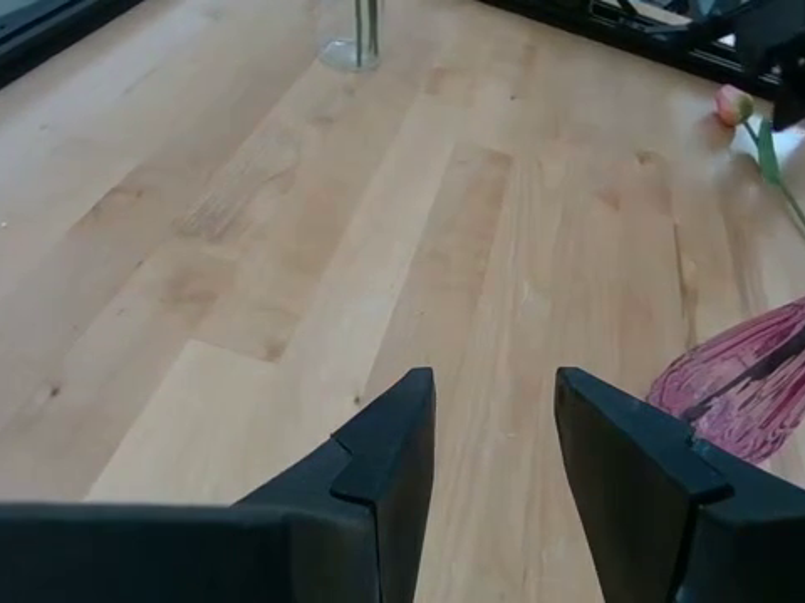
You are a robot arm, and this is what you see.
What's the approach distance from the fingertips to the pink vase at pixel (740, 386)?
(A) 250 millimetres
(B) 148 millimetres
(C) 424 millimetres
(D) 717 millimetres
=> B
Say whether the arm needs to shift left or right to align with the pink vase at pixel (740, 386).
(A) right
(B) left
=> A
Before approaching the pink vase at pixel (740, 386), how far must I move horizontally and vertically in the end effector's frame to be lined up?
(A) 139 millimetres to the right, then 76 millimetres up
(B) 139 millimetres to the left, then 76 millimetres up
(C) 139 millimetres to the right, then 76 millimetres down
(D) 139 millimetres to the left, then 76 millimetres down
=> C
